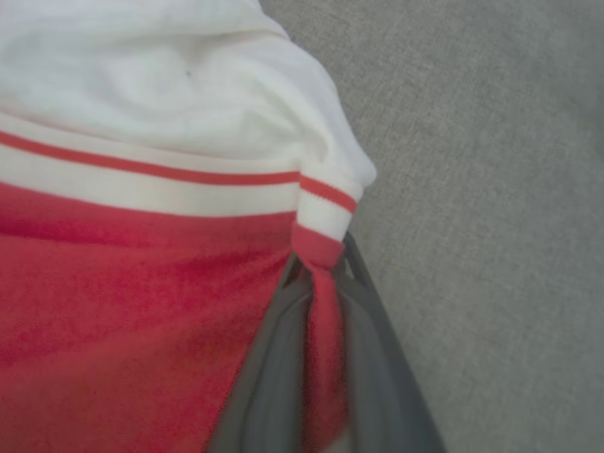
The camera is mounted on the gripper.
Does pixel (474, 119) or pixel (192, 116) sit farther from the camera?
(A) pixel (192, 116)
(B) pixel (474, 119)
B
Distance of pixel (419, 172) from the lens?
(A) 5 in
(B) 9 in
A
What's the distance from my viewpoint to pixel (192, 41)?
(A) 6 in
(B) 4 in
B
I'd like the distance from the camera to pixel (523, 361). Round it.
4 in
How far off is pixel (523, 361) from pixel (445, 143)?
(A) 4 in
(B) 8 in
(C) 16 in
(D) 2 in
A
i need the depth for pixel (445, 143)
(A) 8 in
(B) 5 in
B
Camera distance of pixel (345, 44)?
(A) 7 in
(B) 5 in
B
